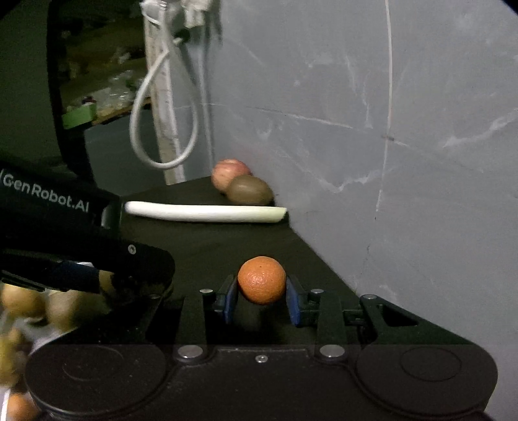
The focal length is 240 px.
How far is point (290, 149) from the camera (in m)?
0.27
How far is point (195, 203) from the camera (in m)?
0.38
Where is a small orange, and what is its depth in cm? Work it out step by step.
Location: (261, 278)
Endpoints: (252, 258), (273, 302)
Size in pixels = sqrt((273 - 252)**2 + (302 - 258)**2) = 49 px
True size ~ 3.0 cm
Depth = focal length * true size / size in pixels = 240 * 3.0 / 49 = 14.7 cm
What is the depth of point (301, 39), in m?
0.18
